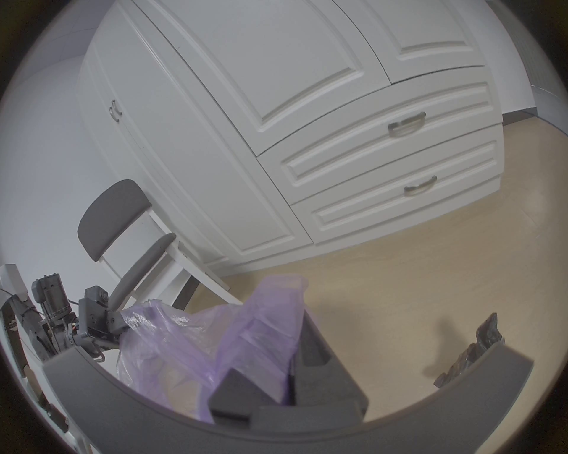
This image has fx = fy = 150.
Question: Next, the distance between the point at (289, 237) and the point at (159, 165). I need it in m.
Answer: 0.603 m

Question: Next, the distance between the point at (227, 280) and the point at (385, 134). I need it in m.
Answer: 1.001 m

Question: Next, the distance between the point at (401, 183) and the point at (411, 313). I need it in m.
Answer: 0.349 m

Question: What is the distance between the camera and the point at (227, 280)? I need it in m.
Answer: 0.885 m

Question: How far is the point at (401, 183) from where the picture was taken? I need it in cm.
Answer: 36.4 cm

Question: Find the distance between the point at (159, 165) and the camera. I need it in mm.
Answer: 483 mm

